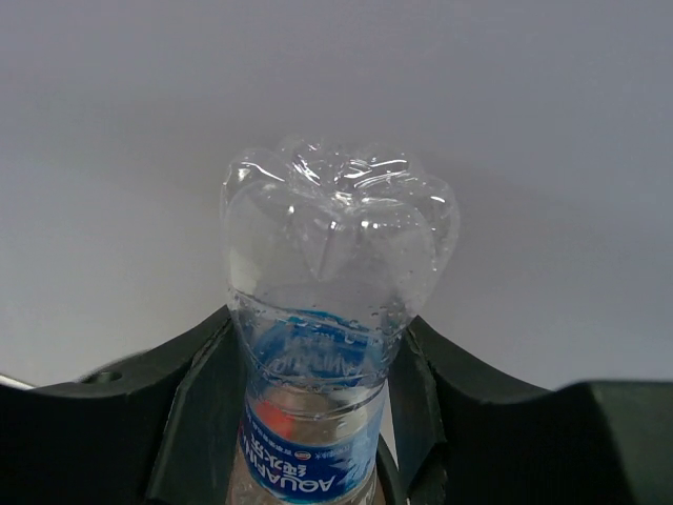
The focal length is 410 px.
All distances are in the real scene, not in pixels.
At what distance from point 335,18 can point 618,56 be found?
0.475 ft

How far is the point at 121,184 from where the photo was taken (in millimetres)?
310

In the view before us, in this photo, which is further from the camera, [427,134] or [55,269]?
[55,269]

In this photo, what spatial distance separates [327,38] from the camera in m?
0.229

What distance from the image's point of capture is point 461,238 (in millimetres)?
265

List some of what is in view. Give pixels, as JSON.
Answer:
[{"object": "clear blue-label bottle", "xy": [333, 304]}]

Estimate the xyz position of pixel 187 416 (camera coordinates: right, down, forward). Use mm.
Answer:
(-28, 30, 77)

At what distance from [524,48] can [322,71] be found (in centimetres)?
10.8

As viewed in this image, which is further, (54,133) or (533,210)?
(54,133)

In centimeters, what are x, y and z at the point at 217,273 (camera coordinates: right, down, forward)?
(-9.5, 1.1, 32.8)

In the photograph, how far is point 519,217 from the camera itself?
249 mm

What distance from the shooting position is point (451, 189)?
0.826ft

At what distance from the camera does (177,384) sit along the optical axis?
0.074 meters

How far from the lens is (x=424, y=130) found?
23.9cm

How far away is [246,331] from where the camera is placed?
4.89 inches

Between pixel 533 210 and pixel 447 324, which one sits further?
pixel 447 324

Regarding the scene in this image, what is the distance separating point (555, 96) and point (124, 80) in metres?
0.263

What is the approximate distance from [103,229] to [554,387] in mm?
375
